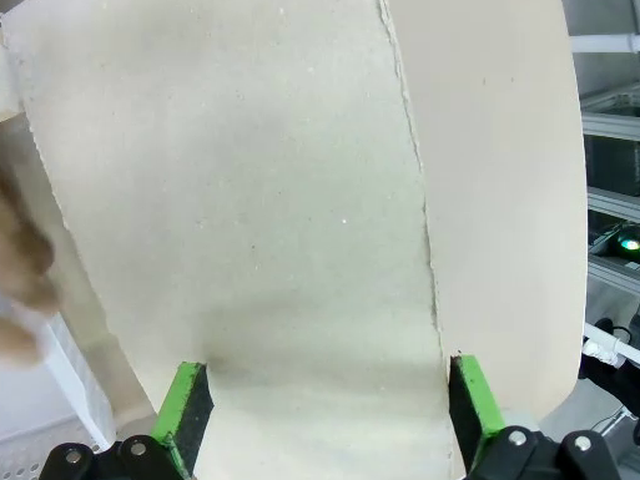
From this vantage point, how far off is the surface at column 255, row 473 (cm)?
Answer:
Around 17.8cm.
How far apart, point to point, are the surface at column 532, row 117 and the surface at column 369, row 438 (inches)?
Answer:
12.2in
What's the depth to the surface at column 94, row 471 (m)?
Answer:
Roughly 0.091m.
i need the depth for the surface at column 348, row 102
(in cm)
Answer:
The depth is 11.3cm.
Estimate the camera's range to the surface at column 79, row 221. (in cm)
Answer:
It's about 13.5cm away.
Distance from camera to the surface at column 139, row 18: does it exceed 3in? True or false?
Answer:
true
